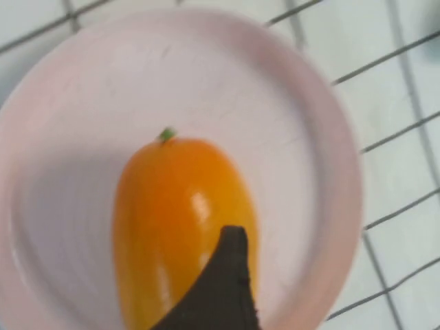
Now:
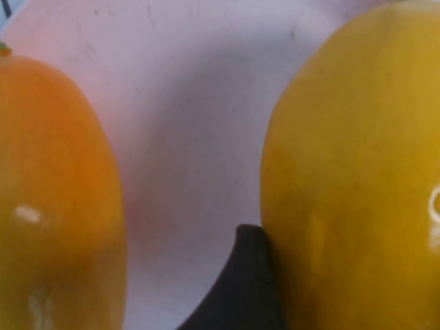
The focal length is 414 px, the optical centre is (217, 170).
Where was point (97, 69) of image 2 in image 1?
[66, 125]
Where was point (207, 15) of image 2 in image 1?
[150, 72]
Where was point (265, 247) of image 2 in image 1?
on the gripper
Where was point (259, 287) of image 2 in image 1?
on the gripper
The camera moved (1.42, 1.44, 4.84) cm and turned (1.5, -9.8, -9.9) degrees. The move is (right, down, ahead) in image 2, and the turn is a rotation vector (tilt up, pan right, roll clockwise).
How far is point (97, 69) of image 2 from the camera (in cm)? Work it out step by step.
Match in image 1: (66, 125)
Lens distortion: small
Corrected for the turn = (66, 125) rotated by (-1.5, 9.8, 9.9) degrees = (151, 119)
Parallax in x = 151 - 97 = 54 px
Pixels from centre = 151 - 217 = -66 px
Depth = (focal length * move right - pixels from centre * move ahead) / parallax = (414 * 1.42 - (-66) * 4.84) / 54 = (587.88 - (-319.44)) / 54 = 907.32 / 54 = 16.8 cm
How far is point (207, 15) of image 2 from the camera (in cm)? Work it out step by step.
Match in image 1: (150, 72)
Lens distortion: small
Corrected for the turn = (150, 72) rotated by (-1.5, 9.8, 9.9) degrees = (238, 80)
Parallax in y = 80 - 15 = 65 px
Pixels from centre = 80 - 170 = -90 px
Depth = (focal length * move down - pixels from centre * move ahead) / parallax = (414 * 1.44 - (-90) * 4.84) / 65 = (596.16 - (-435.6)) / 65 = 1031.76 / 65 = 15.9 cm
